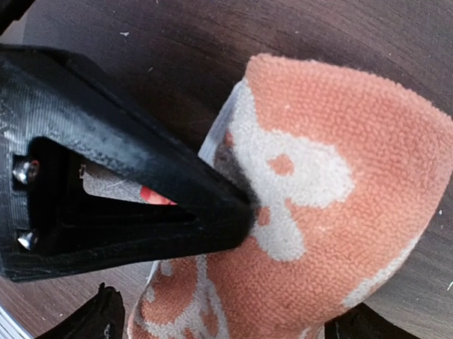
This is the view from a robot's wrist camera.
Compute the lateral displacement of the towel near x=341, y=156 from the center of the fingertips. Use a full sentence.
The lateral shift required before the jaws line up with the towel near x=341, y=156 is 28 millimeters right.
The towel near x=341, y=156 — depth? Use a full sentence.
From where the picture was taken, the towel near x=341, y=156 is about 57 millimeters away.
